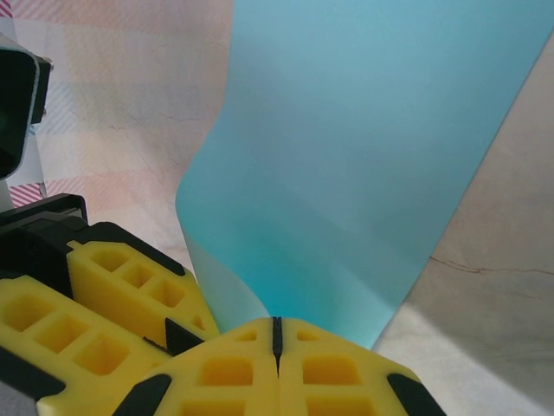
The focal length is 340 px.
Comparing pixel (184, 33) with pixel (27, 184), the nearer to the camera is pixel (184, 33).
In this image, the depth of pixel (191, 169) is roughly 18 centimeters.
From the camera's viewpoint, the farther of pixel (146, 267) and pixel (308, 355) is pixel (146, 267).
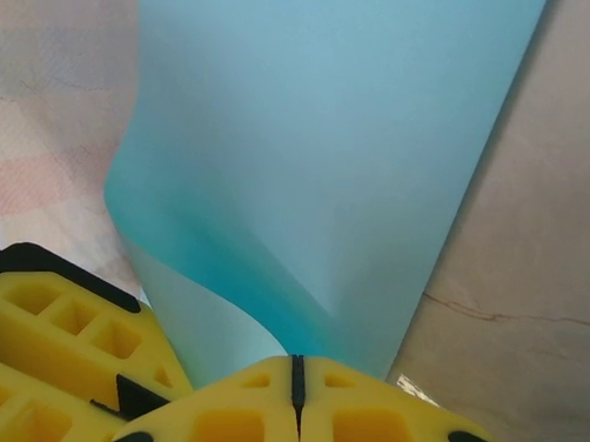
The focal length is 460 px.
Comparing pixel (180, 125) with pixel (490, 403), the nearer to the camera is pixel (490, 403).
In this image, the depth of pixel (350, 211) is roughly 9 centimeters.
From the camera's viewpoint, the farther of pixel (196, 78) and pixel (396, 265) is pixel (196, 78).
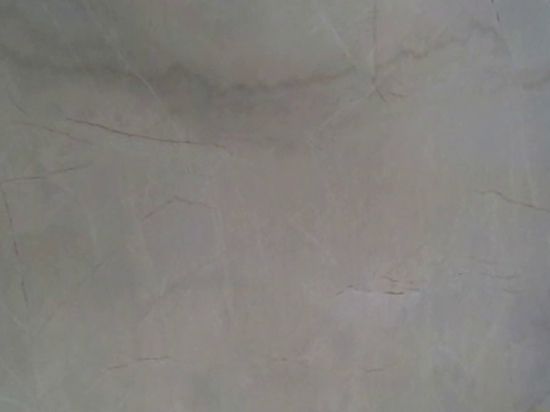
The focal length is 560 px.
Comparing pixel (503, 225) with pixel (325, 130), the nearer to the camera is pixel (325, 130).
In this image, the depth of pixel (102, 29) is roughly 13 centimeters.
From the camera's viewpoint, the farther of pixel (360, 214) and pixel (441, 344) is pixel (441, 344).
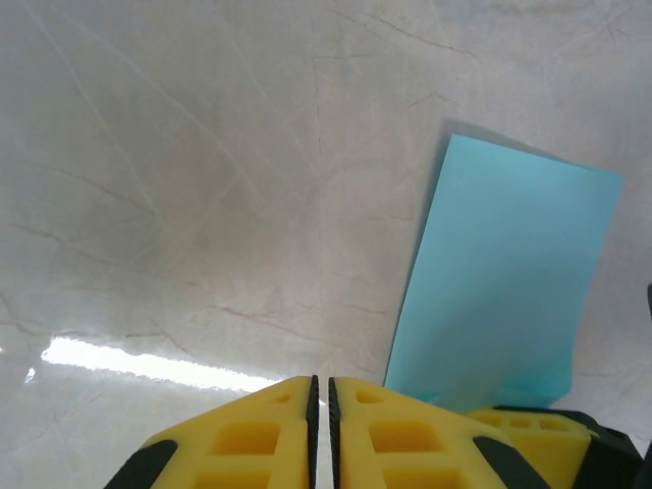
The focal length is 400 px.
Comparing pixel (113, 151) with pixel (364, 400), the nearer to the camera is pixel (364, 400).
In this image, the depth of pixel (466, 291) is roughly 16 centimeters.
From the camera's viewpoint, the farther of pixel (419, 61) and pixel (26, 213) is pixel (419, 61).
